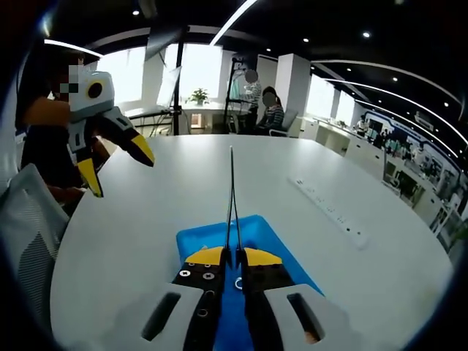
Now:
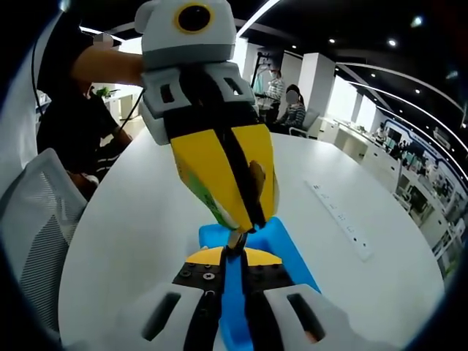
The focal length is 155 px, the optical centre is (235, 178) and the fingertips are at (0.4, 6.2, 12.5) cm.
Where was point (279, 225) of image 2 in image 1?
[262, 222]
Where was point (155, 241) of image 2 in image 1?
[140, 245]
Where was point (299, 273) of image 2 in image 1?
[294, 270]
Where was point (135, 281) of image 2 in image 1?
[124, 286]
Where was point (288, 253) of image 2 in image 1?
[276, 249]
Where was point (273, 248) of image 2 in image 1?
[259, 246]
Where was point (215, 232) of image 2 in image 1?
[194, 233]
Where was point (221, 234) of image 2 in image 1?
[200, 235]
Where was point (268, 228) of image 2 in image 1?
[251, 225]
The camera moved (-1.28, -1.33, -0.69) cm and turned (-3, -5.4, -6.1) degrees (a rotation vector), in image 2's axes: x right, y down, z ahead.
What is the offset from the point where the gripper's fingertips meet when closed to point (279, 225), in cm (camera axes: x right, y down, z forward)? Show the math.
Match in image 1: (262, 222)
Lens distortion: small
With the camera's turn undone = (262, 222) rotated by (3, 5.4, 6.1) degrees = (272, 218)
Shift in x = 272 − 279 = -7 px, too small to triangulate
Depth ≈ 21.9 cm
Right of the camera ≈ 6.7 cm
Down from the camera ≈ 7.1 cm
From the fingertips = (right, down, depth) − fingertips = (6.7, 7.1, 21.9) − (0.4, 6.2, 12.5) = (6.3, 0.9, 9.4) cm
Between the fingers? no
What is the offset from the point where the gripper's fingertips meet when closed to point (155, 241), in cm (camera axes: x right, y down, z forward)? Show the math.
Match in image 1: (140, 245)
Lens distortion: too large to triangulate
Depth ≈ 20.8 cm
Right of the camera ≈ -12.7 cm
Down from the camera ≈ 10.0 cm
From the fingertips = (right, down, depth) − fingertips = (-12.7, 10.0, 20.8) − (0.4, 6.2, 12.5) = (-13.1, 3.8, 8.3) cm
Between the fingers? no
